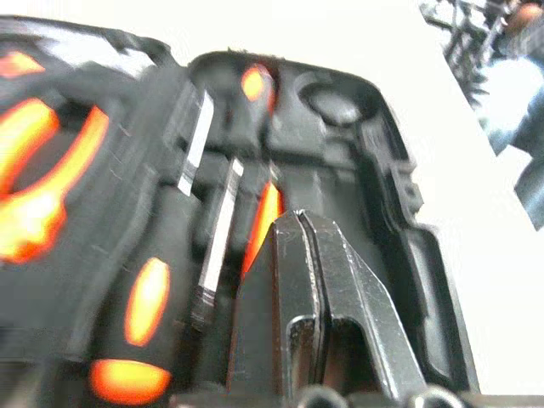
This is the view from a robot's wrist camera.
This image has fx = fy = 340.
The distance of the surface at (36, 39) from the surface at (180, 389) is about 22.2 cm.
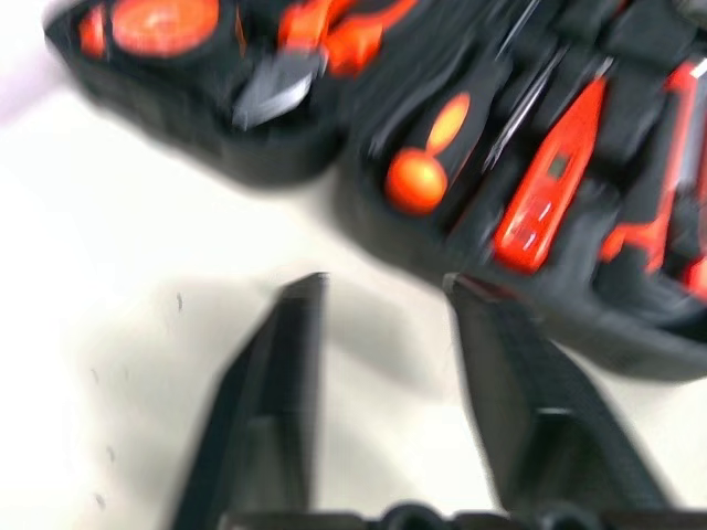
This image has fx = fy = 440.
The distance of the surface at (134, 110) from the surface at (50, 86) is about 4.7 cm.
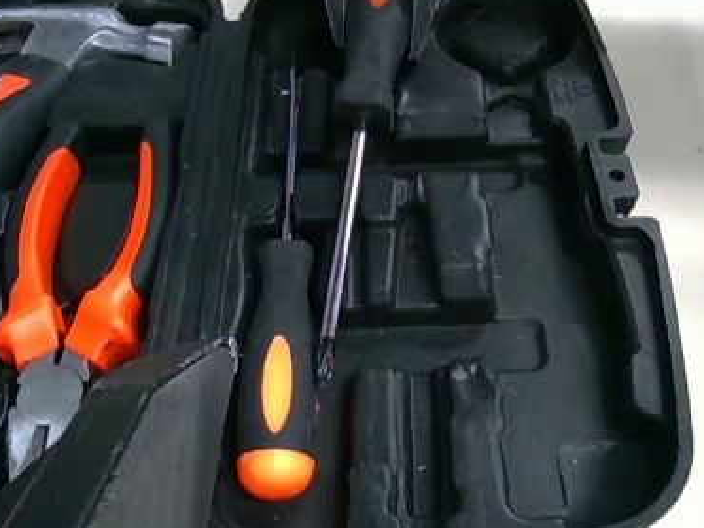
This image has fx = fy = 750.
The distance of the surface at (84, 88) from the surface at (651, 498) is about 24.0 cm.
